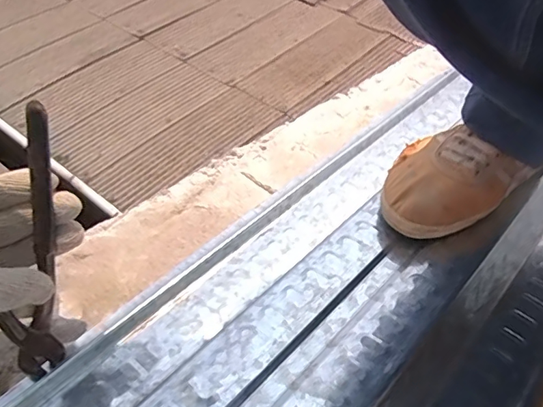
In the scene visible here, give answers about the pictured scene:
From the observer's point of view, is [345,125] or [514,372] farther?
[345,125]

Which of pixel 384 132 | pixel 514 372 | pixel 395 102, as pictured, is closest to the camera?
pixel 514 372

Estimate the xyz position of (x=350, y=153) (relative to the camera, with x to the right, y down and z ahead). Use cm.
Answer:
(10.3, -6.4, 60.8)

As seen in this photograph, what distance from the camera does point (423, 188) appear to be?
1.412ft

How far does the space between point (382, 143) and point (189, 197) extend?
263 millimetres

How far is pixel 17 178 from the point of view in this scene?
0.36 m

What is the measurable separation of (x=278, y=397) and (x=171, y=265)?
0.21 metres

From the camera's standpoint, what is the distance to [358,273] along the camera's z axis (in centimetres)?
41.1

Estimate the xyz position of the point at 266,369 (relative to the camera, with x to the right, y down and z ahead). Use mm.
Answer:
(-3, 121, 347)

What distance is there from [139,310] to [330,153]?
31.4 cm

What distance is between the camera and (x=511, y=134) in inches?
16.43

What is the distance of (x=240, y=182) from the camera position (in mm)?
584

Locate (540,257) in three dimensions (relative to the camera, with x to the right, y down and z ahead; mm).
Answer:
(287, 57, 480)

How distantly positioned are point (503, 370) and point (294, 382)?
191 mm

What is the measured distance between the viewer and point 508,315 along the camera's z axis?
42.7 cm

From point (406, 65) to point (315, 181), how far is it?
0.35 metres

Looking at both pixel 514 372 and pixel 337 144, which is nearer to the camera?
pixel 514 372

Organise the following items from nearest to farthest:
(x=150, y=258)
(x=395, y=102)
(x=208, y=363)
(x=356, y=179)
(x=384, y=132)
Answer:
(x=208, y=363) → (x=150, y=258) → (x=356, y=179) → (x=384, y=132) → (x=395, y=102)

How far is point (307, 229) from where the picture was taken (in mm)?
525

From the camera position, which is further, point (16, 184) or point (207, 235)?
point (207, 235)

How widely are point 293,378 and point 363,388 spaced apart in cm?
5.1

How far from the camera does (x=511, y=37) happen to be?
0.28 m

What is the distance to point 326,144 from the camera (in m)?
0.65
